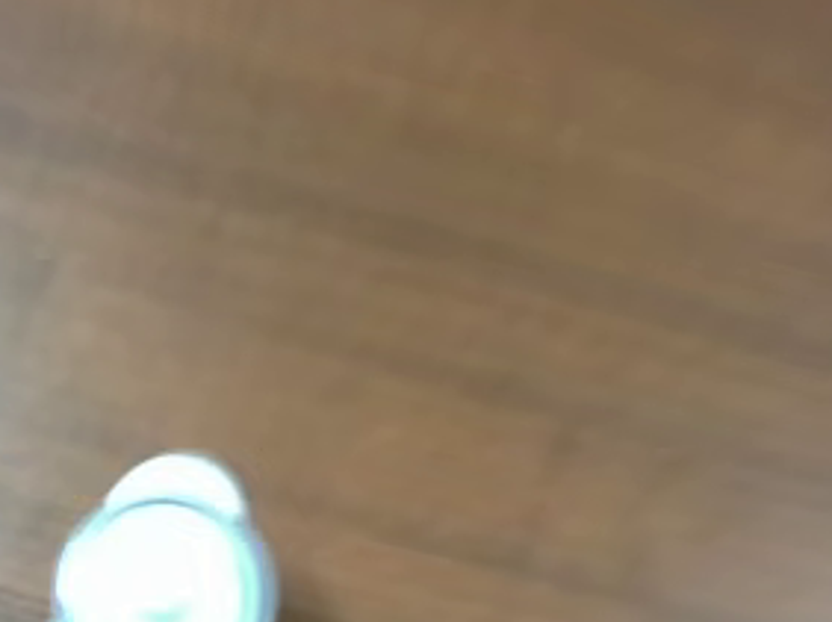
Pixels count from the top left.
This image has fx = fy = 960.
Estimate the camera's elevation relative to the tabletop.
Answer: The camera is 28.4 centimeters above the tabletop.
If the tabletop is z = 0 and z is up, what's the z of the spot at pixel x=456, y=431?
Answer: The spot at pixel x=456, y=431 is 0.0 centimeters above the tabletop.
